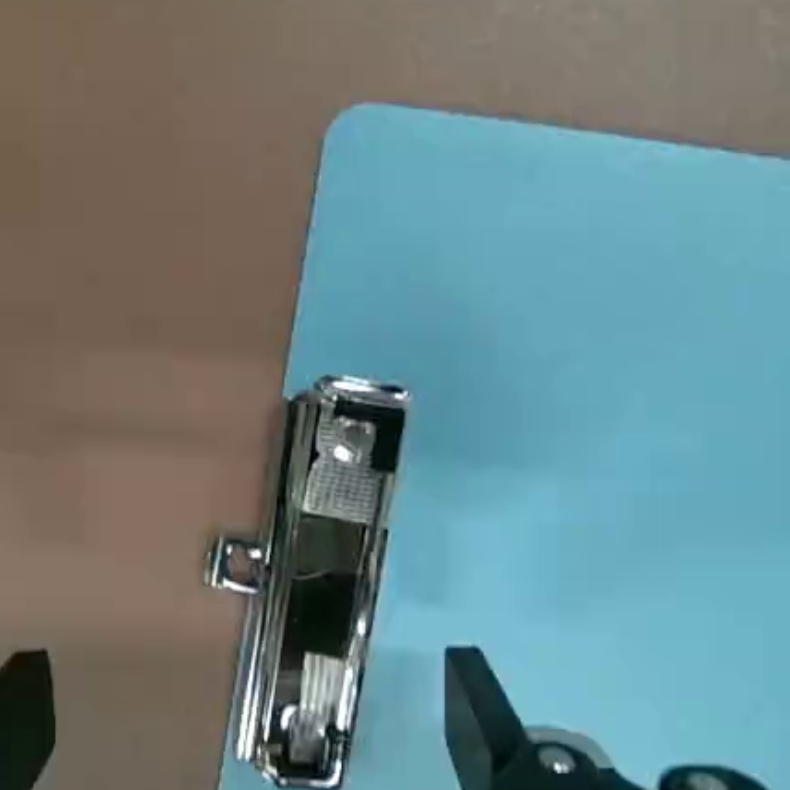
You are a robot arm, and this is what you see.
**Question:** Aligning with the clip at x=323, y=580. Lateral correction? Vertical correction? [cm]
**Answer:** right: 1.5 / up: 1.4

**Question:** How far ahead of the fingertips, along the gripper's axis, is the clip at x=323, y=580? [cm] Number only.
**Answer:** 1.0

